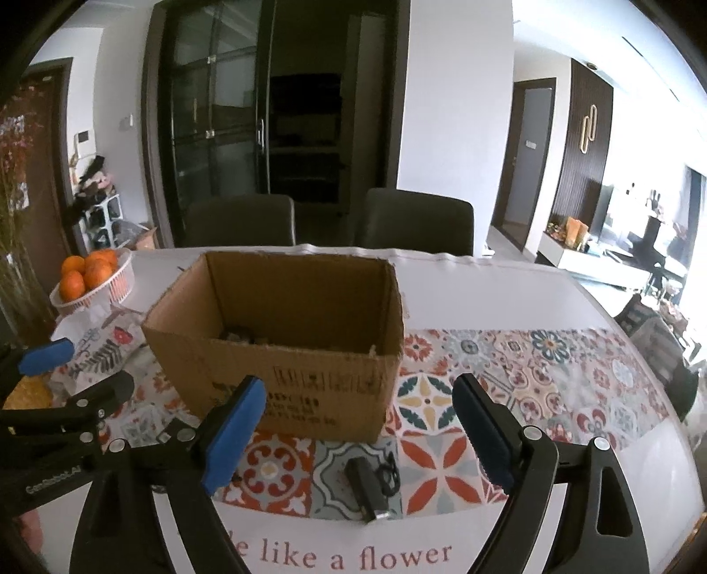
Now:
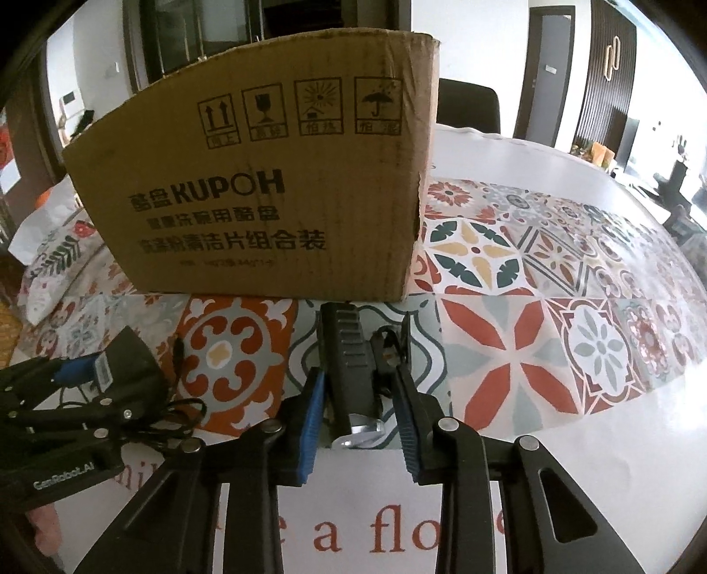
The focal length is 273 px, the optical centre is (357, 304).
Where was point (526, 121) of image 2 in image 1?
[505, 201]
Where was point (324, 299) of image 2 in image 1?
[331, 440]
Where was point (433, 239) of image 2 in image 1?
[399, 394]
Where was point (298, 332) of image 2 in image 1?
[317, 459]
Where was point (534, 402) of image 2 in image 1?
[451, 497]
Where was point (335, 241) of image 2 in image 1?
[342, 423]
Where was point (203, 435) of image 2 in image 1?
[264, 515]
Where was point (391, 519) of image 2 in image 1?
[369, 553]
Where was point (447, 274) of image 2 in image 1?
[405, 422]
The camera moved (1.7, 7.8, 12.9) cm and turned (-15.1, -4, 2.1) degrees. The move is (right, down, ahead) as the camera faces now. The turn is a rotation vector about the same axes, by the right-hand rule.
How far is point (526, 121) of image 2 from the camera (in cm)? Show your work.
In image 1: (505, 201)
Lens distortion: too large to triangulate
Depth by eye ≈ 237.0 cm
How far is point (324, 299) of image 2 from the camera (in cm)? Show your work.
In image 1: (331, 440)
Lens distortion: too large to triangulate
Depth by eye ≈ 17.6 cm
